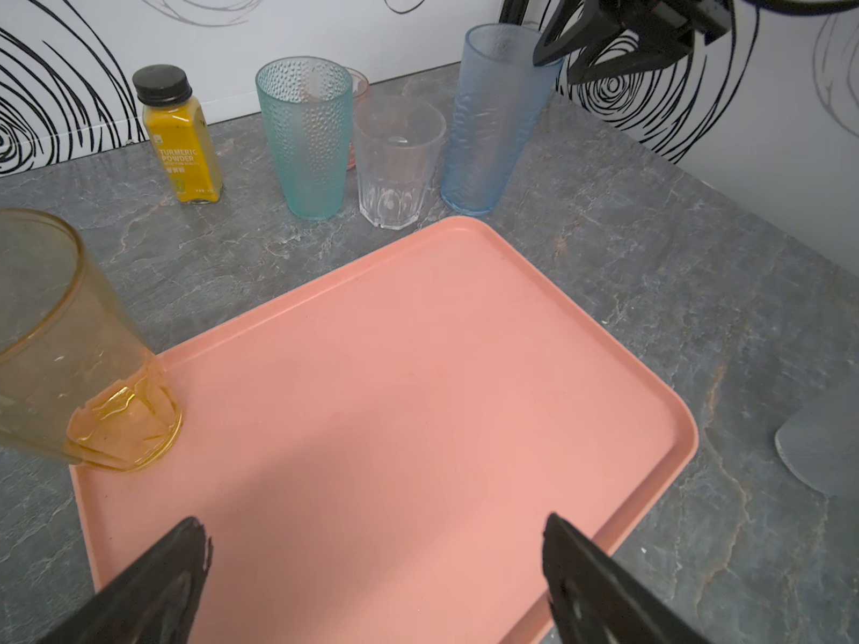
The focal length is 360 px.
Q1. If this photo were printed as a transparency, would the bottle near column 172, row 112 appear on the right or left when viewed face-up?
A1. Left

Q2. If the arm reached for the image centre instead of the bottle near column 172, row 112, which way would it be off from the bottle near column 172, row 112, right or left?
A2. Right

